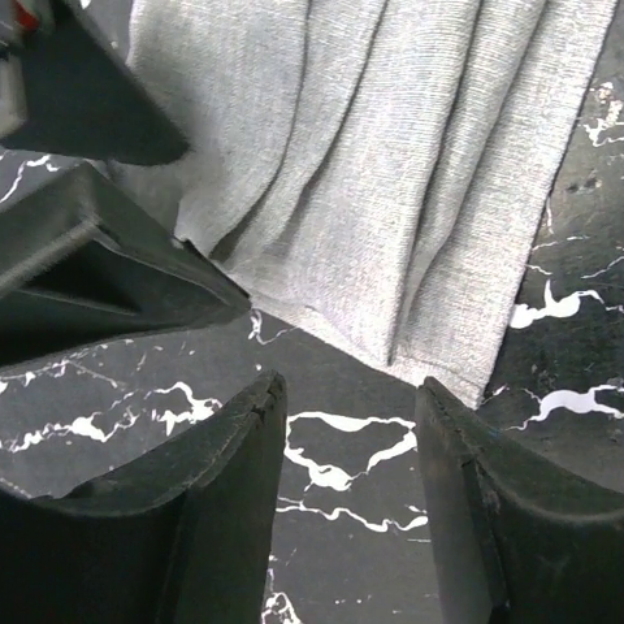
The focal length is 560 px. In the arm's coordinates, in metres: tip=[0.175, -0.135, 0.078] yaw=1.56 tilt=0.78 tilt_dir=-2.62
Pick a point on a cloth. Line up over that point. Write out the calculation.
Cloth: at (373, 113)
Spot straight below the gripper: (431, 328)
Error right in the image ≈ -0.021 m
Error up in the image ≈ 0.076 m
Image right, in the arm's axes = (cos(yaw), sin(yaw)) = (cos(1.56), sin(1.56)) = (0.011, 1.000)
Image up, in the arm's axes = (-sin(yaw), cos(yaw)) = (-1.000, 0.011)
Move = error right × image right + error up × image up = -0.021 × (0.011, 1.000) + 0.076 × (-1.000, 0.011) = (-0.076, -0.020) m
Goal = tip + move = (0.175, -0.135) + (-0.076, -0.020) = (0.099, -0.155) m
Length of the move = √((-0.076)² + (-0.020)²) = 0.079 m
Lined up already (within 0.02 m)? 0.079 ≥ 0.02, so no
